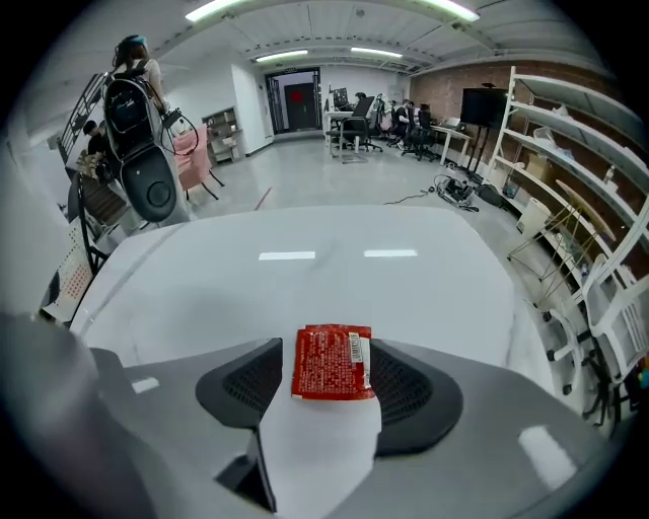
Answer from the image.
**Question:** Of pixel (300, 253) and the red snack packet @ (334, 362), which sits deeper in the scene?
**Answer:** pixel (300, 253)

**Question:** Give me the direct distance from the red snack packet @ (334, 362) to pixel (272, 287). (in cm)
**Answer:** 10.1 centimeters

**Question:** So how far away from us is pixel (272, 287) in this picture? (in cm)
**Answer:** 16.5 centimeters

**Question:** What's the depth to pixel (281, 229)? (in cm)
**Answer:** 23.2 centimeters

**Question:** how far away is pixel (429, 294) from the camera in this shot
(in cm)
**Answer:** 14.8 centimeters

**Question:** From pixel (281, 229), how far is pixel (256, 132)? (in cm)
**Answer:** 490.7 centimeters

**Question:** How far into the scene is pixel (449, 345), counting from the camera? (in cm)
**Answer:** 11.2 centimeters

